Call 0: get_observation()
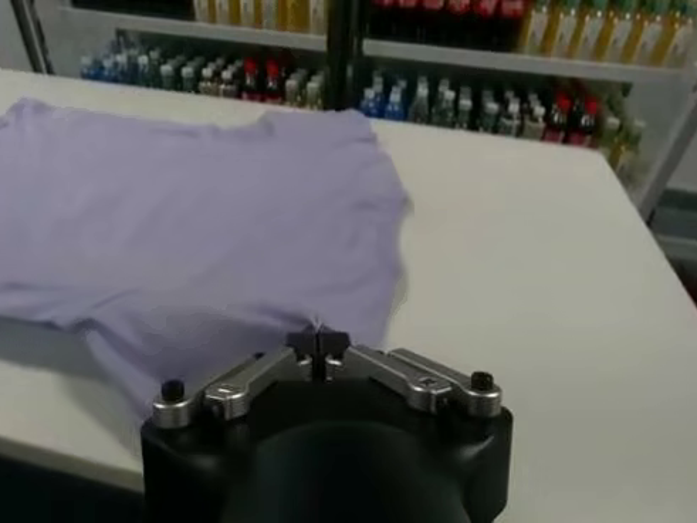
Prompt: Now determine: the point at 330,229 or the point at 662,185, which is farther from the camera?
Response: point at 662,185

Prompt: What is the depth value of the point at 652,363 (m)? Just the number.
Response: 0.371

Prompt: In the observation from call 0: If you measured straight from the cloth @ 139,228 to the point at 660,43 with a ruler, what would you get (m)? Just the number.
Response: 1.463

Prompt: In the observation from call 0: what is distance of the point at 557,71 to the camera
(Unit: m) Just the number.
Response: 1.364

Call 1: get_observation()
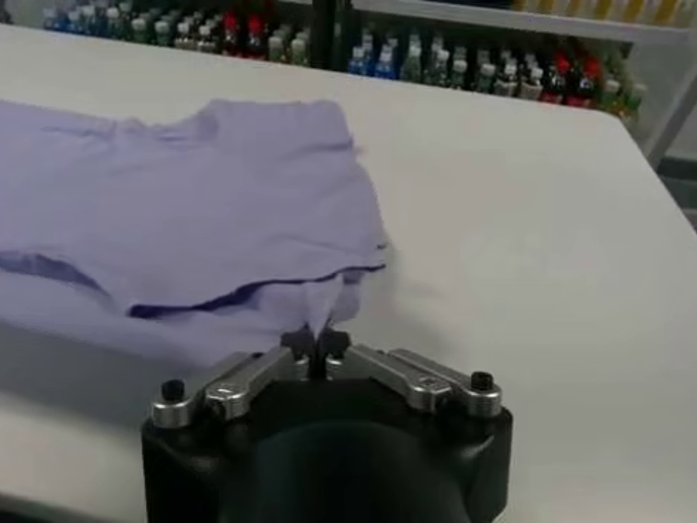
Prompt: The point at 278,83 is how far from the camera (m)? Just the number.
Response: 0.603

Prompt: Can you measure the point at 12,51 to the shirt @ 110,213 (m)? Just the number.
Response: 0.423

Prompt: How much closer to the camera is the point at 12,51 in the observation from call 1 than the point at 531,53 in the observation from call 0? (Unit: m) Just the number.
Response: 0.765

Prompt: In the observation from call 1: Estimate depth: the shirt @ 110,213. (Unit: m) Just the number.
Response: 0.367

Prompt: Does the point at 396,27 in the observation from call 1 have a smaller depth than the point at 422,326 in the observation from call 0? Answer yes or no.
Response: no

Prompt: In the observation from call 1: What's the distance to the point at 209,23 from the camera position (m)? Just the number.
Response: 1.451

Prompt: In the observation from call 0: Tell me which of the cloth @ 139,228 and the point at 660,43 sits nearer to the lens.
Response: cloth @ 139,228

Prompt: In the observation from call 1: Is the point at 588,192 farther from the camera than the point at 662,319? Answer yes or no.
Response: yes

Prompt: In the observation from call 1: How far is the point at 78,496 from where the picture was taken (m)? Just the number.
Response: 0.218

